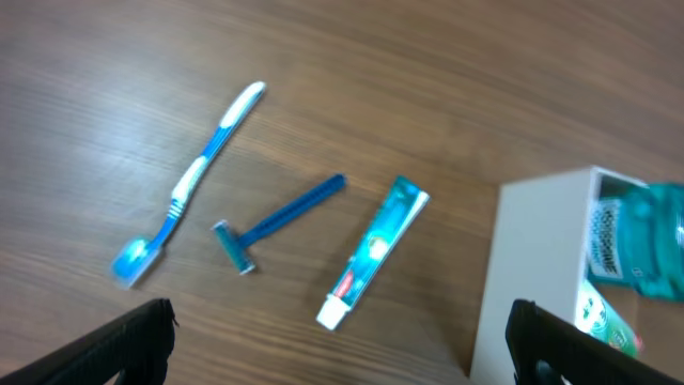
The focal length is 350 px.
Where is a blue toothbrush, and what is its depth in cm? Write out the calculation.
Location: (141, 251)
Edge pixels: (118, 280), (265, 86)
Size in the image = sqrt((265 - 118)^2 + (280 - 86)^2) = 243 px
True size: about 19.1 cm
Distance = focal length * true size / size in the image = 350 * 19.1 / 243 = 27.5 cm
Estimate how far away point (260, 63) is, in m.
0.30
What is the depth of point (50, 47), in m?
0.27
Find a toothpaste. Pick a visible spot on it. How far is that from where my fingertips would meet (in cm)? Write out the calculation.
Where the fingertips would meet: at (338, 316), depth: about 9.5 cm
Toothpaste: at (407, 198), depth: about 30.9 cm
Forward = object depth - fingertip depth = 30.9 - 9.5 = 21.4 cm
Right of the fingertips: about 5.9 cm
Down from the fingertips: about -2.9 cm
Distance = sqrt(forward^2 + right^2 + down^2) = sqrt(21.4^2 + 5.9^2 + (-2.9)^2) = 22.4 cm
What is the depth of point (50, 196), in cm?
25.5
